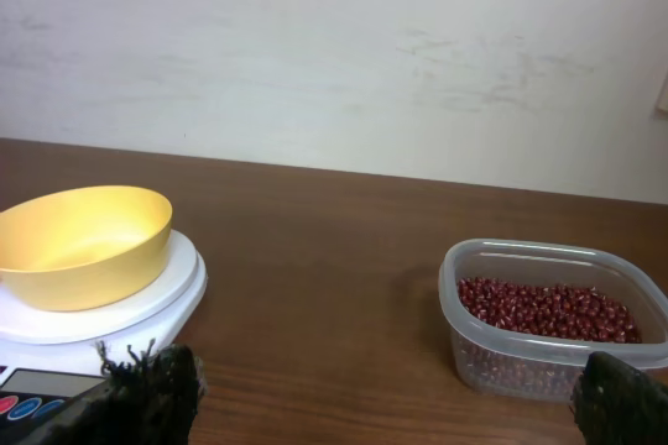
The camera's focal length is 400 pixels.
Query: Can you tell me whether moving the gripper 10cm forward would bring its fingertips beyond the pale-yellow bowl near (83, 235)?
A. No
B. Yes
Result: A. No
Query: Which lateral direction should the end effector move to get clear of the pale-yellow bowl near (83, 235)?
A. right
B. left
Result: A. right
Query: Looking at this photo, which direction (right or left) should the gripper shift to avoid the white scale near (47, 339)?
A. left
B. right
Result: B. right
